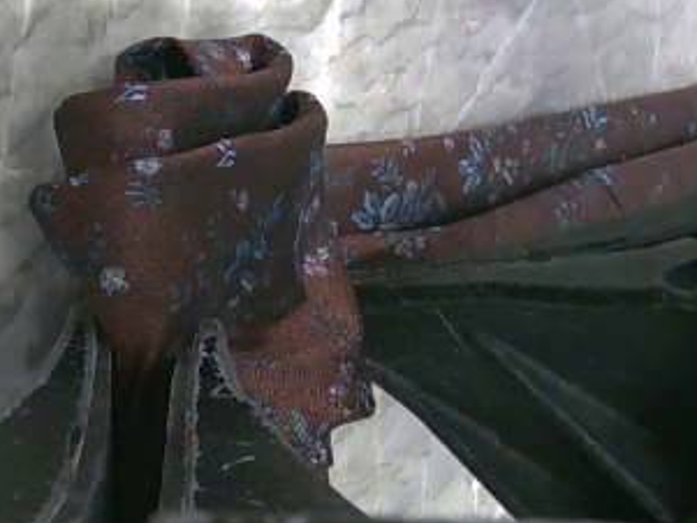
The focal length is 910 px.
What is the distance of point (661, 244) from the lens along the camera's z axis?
162 mm

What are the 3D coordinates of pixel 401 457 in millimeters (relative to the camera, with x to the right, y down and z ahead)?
(13, 50, 240)

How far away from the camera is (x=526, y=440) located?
0.18 m

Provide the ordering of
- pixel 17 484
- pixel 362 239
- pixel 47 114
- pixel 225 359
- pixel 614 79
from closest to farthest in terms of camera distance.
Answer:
pixel 17 484 < pixel 225 359 < pixel 47 114 < pixel 362 239 < pixel 614 79

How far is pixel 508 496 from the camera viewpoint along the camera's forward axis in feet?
0.60

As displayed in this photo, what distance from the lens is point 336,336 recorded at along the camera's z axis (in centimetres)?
17.2

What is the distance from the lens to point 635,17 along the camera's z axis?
29.7cm

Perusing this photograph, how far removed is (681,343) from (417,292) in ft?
0.16

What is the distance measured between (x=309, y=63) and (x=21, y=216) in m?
0.08

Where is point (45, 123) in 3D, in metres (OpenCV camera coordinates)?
(-0.055, -0.025, 0.158)

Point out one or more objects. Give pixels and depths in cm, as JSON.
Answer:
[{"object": "partly rolled coil", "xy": [188, 181], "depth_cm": 12.5}]

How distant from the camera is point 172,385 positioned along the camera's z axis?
0.11m

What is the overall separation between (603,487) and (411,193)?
8.0 centimetres

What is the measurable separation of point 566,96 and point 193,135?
0.551 ft

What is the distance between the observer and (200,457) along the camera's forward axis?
86 mm

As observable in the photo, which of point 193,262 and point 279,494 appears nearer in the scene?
point 279,494

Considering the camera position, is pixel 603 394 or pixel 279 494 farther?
pixel 603 394

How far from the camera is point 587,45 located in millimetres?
280
